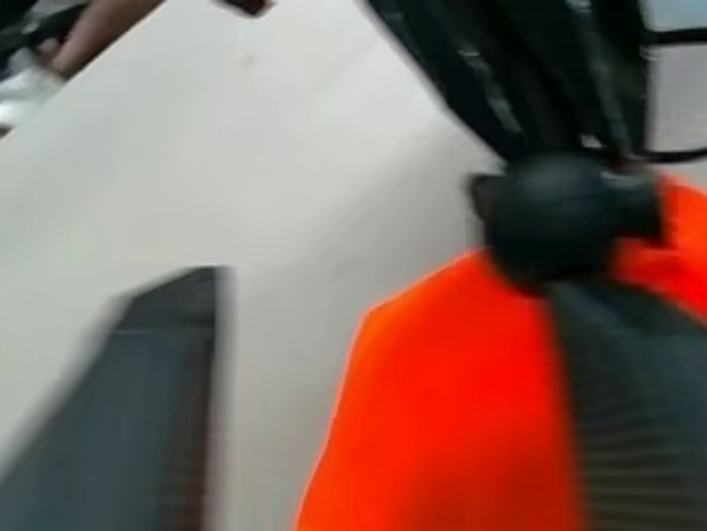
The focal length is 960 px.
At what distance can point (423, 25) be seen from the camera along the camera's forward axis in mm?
131

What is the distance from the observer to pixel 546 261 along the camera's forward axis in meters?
0.114

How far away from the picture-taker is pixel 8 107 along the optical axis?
35.44 inches

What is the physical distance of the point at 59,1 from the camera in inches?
31.91

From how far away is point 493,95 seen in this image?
12.4 cm

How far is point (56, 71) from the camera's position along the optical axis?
0.820 metres

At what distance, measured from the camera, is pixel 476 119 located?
0.127 m

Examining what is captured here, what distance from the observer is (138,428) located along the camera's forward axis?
0.232 feet

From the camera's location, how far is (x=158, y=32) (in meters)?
0.630
